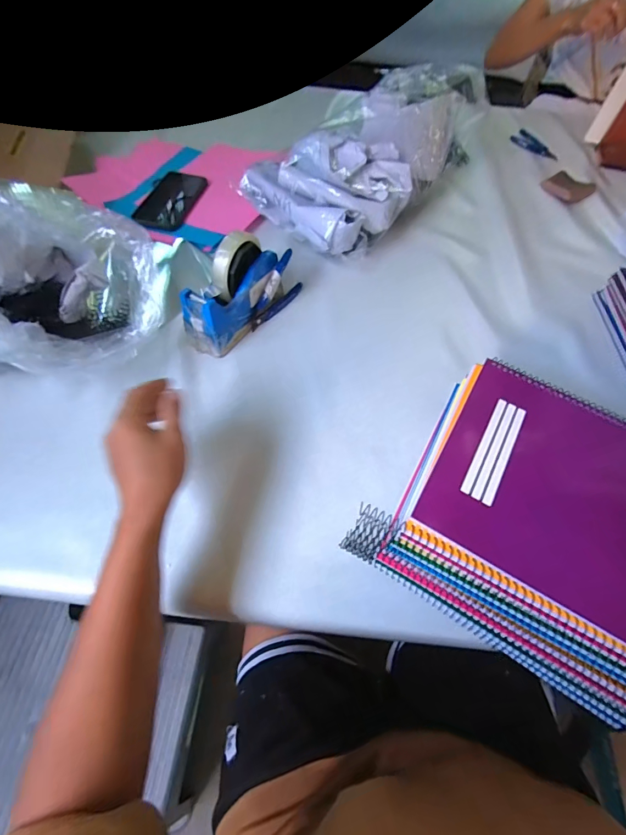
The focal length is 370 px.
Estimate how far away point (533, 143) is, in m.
0.876
